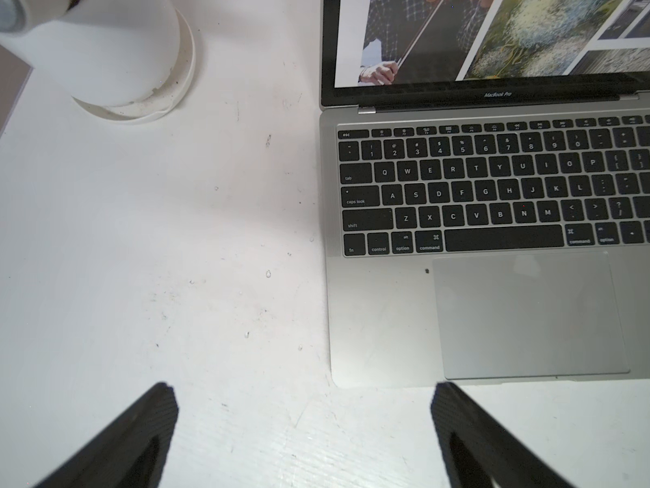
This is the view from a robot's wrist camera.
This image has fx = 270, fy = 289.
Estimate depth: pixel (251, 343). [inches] 8.6
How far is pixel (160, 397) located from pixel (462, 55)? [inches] 10.4
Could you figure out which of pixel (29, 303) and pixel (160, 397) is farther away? pixel (29, 303)
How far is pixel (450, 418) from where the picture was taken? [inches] 3.5
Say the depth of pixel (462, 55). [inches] 8.2
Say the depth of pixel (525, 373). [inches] 8.8
